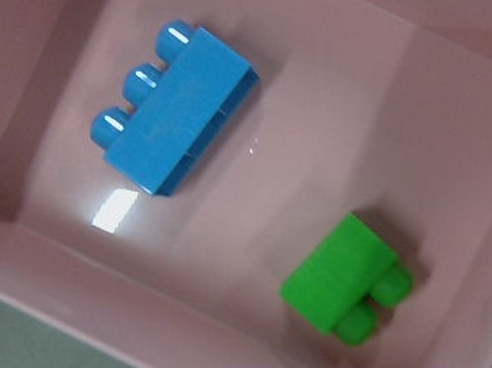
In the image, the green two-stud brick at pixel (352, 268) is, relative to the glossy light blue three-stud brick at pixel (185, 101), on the right.
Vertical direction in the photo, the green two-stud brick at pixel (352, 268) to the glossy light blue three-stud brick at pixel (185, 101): up.
